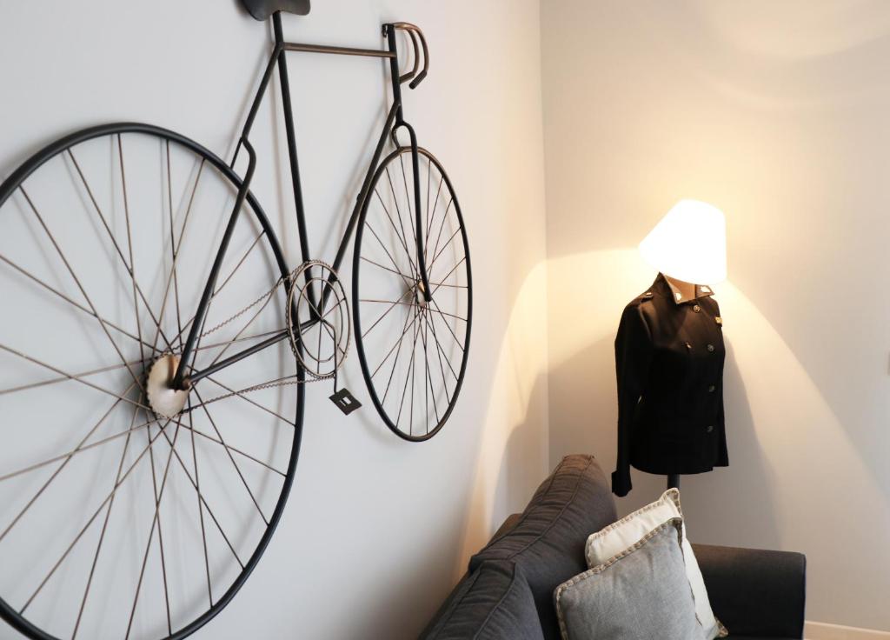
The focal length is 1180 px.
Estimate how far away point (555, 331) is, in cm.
395.5
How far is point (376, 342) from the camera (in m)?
2.60
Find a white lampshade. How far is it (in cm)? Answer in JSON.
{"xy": [689, 243], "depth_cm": 339.6}
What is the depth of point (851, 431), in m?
3.59
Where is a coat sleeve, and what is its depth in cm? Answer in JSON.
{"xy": [629, 384], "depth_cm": 354.1}
